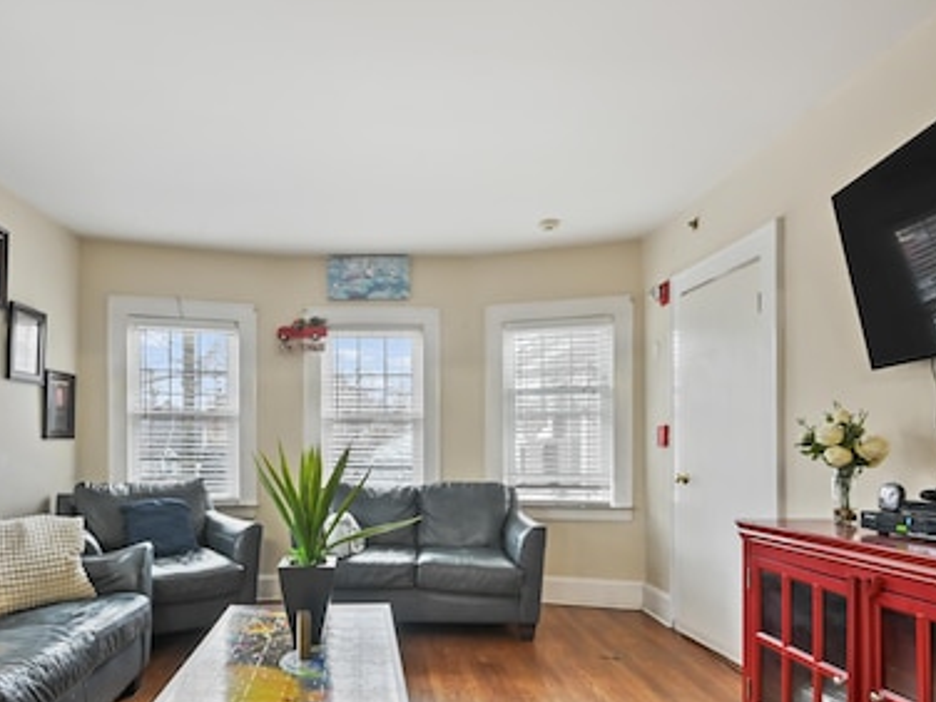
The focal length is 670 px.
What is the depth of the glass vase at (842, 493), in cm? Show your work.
Edges: (843, 468), (844, 525)
True span: about 20.0 cm
Apparent span = sqrt((844 - 843)^2 + (525 - 468)^2) = 57 px
Depth = focal length * true span / apparent span = 670 * 20.0 / 57 = 235.1 cm
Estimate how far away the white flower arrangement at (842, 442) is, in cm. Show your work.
Edges: (795, 444), (889, 444)
True span: about 32.4 cm
Apparent span = 889 - 795 = 94 px
Depth = focal length * true span / apparent span = 670 * 32.4 / 94 = 230.9 cm
